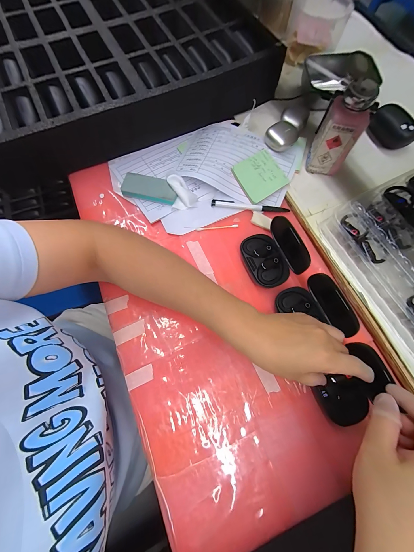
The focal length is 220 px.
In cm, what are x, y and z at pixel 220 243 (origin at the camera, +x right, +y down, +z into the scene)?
(2.3, -5.4, 37.4)

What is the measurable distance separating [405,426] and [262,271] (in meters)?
0.220

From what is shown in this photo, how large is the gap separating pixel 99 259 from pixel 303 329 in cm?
23.7

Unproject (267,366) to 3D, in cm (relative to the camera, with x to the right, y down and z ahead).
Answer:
(6.6, 9.9, 24.6)

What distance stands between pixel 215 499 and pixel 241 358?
6.25 inches

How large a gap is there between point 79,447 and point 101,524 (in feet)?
0.186

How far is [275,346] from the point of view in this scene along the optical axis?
23.5 cm

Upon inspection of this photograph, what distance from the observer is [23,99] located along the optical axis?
0.354m

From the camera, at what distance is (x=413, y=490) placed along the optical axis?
0.170 meters

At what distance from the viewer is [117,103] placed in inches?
13.72

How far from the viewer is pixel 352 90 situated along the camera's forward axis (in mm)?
298

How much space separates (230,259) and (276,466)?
280mm

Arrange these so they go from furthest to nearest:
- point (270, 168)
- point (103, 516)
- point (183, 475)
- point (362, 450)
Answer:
point (270, 168)
point (183, 475)
point (362, 450)
point (103, 516)

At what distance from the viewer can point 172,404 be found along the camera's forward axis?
28.7 cm

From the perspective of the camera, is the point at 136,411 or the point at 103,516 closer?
the point at 103,516

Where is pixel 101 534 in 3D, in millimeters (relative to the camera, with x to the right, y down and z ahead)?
(-80, 195, 169)

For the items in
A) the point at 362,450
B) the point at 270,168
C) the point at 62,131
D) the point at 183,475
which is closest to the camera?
the point at 362,450

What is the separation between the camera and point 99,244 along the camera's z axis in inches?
9.76

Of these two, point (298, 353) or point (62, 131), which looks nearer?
point (298, 353)

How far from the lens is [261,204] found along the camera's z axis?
1.285 ft

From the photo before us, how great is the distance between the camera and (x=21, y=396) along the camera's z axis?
176 mm

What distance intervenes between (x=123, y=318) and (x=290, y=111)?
47.6 cm
